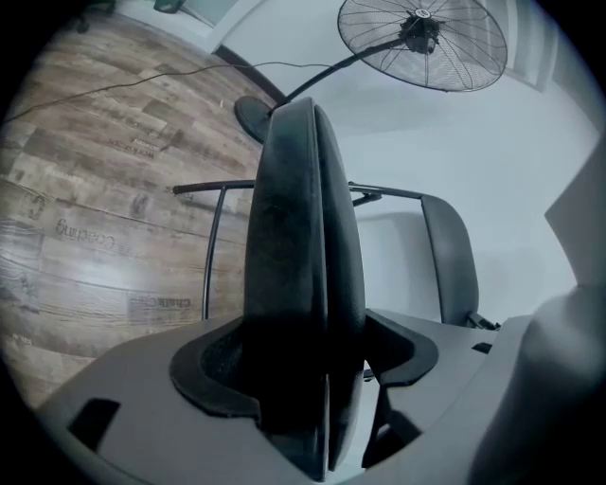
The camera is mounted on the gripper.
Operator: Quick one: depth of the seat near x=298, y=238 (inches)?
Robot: 3.8
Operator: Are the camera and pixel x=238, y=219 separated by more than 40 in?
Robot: No
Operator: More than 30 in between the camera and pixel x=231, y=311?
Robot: No
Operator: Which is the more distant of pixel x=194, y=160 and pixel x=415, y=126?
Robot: pixel x=415, y=126
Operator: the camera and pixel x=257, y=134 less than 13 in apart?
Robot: No
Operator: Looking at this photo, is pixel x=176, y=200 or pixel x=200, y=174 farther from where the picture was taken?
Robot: pixel x=200, y=174
